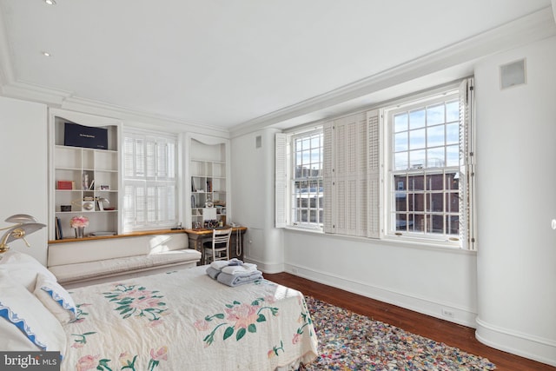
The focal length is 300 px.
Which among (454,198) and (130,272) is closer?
(454,198)

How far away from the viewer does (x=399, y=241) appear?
12.1 ft

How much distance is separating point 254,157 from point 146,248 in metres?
2.42

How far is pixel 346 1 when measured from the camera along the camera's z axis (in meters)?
2.15

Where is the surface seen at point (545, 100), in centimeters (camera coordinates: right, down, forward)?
(219, -70, 244)

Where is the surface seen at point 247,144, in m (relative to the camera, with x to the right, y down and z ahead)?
(-0.60, -0.80, 5.80)

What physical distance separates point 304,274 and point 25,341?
4.08 m

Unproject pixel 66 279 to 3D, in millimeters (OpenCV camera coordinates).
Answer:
(-2619, 1162, 3682)

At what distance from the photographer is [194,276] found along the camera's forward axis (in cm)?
295

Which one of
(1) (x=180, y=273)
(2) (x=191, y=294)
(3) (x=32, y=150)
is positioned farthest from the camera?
(3) (x=32, y=150)

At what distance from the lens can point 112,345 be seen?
1.69 meters

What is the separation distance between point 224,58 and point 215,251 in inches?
128

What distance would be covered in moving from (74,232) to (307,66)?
419 centimetres

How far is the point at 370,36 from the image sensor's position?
2.60 meters

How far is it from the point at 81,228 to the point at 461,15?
17.2ft

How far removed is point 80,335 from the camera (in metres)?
1.73

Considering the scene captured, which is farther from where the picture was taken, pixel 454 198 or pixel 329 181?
pixel 329 181

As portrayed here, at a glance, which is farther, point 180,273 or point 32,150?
point 32,150

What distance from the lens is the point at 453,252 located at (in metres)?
3.20

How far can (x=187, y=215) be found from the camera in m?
5.48

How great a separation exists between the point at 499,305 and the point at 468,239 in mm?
635

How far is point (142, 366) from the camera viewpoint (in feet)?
5.40

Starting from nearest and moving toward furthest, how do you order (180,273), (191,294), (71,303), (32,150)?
(71,303) < (191,294) < (180,273) < (32,150)
